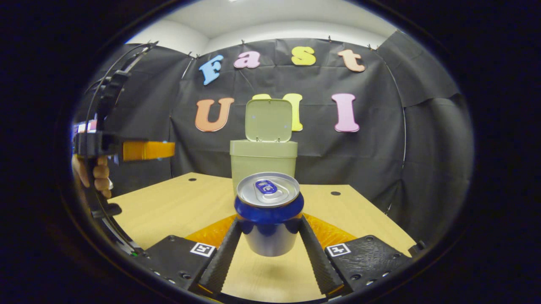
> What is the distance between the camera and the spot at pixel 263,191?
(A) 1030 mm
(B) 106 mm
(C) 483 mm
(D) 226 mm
B
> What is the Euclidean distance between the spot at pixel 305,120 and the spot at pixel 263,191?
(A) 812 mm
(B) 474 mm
A
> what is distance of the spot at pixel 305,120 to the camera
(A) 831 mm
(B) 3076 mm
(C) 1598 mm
A
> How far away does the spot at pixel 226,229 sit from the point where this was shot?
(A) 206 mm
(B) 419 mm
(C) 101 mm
C
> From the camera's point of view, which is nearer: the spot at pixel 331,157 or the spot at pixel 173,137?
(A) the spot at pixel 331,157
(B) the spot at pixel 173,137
A
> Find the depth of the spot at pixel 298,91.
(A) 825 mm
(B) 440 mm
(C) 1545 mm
A
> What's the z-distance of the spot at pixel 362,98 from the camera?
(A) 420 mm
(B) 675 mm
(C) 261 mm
B
